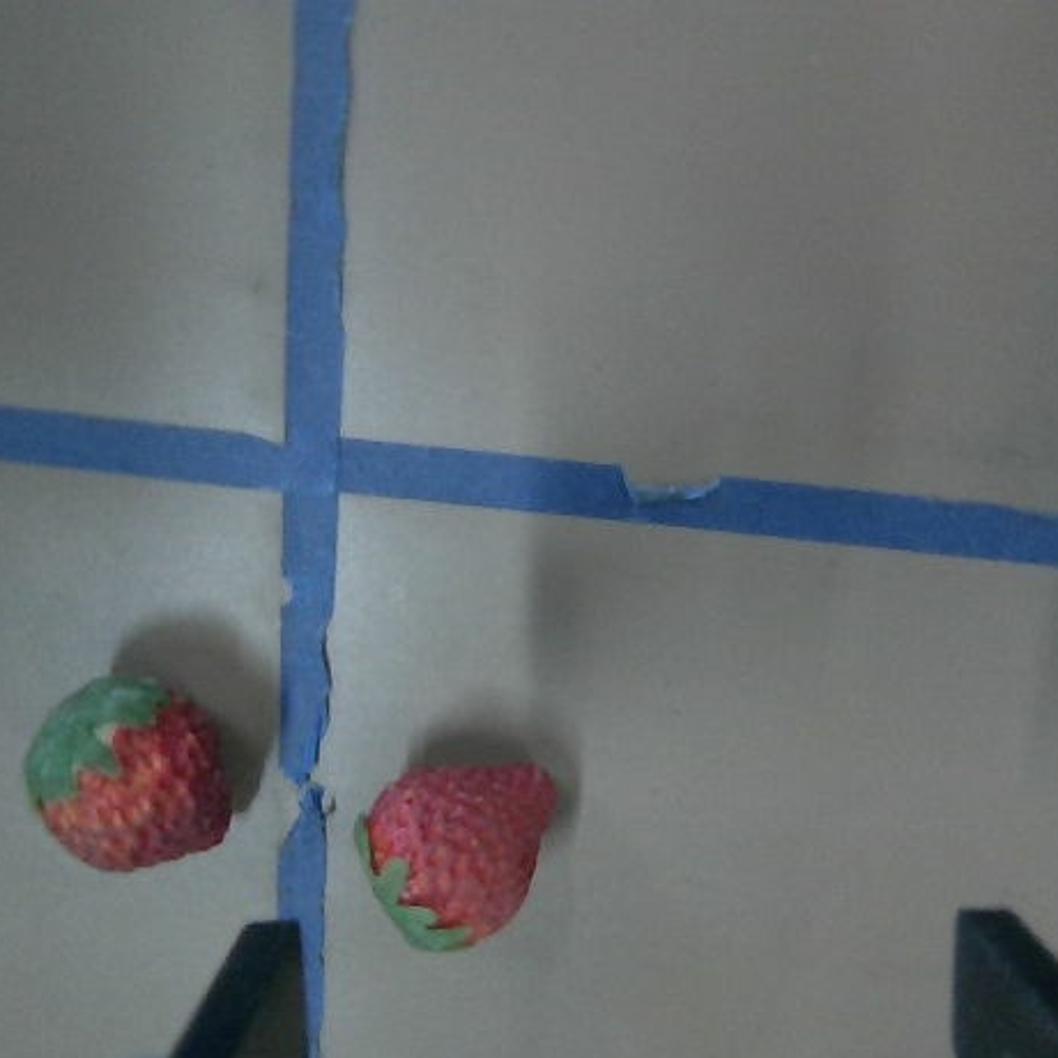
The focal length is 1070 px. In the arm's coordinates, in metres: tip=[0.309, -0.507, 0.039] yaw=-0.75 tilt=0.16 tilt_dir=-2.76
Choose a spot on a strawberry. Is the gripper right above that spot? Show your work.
Strawberry: at (127, 783)
Where the gripper would land: (623, 807)
Error right in the image ≈ -0.081 m
Error up in the image ≈ 0.019 m
Image right, in the arm's axes = (cos(yaw), sin(yaw)) = (cos(-0.75), sin(-0.75)) = (0.732, -0.682)
Image up, in the arm's axes = (-sin(yaw), cos(yaw)) = (0.682, 0.732)
Move = error right * image right + error up * image up = -0.081 * (0.732, -0.682) + 0.019 * (0.682, 0.732) = (-0.046, 0.069) m
New position = tip + move = (0.309, -0.507) + (-0.046, 0.069) = (0.263, -0.438) m
Length of the move = sqrt((-0.046)^2 + 0.069^2) = 0.083 m
Lined up (within 0.02 m)? 0.083 >= 0.02, so no
